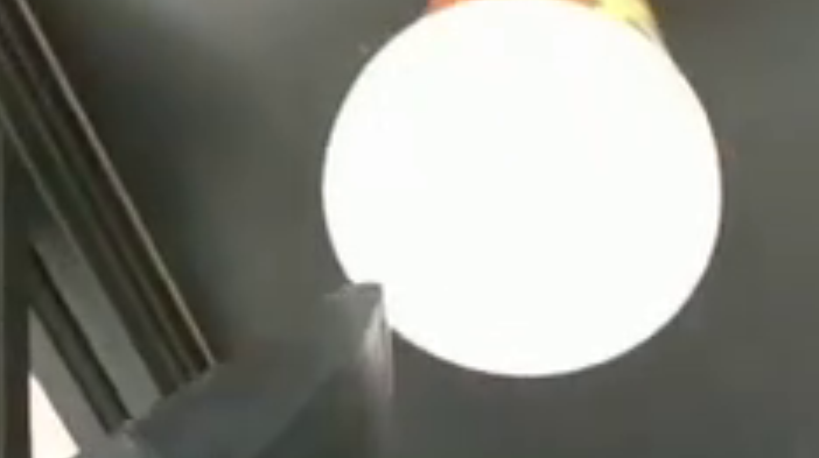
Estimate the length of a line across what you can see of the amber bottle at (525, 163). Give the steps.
Physical size ≈ 4.6 cm
Opposite edges: (398, 36), (675, 313)
Apparent size = √((675 - 398)² + (313 - 36)²) = 392 px
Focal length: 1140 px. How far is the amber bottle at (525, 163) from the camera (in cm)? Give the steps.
Distance = focal length · physical size / apparent size = 1140 · 4.6 / 392 = 13.4 cm
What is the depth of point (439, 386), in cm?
22.3
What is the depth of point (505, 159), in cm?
13.1
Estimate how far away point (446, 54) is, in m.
0.128
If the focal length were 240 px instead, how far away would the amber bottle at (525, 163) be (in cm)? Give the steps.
Distance = focal length · physical size / apparent size = 240 · 4.6 / 392 = 2.8 cm
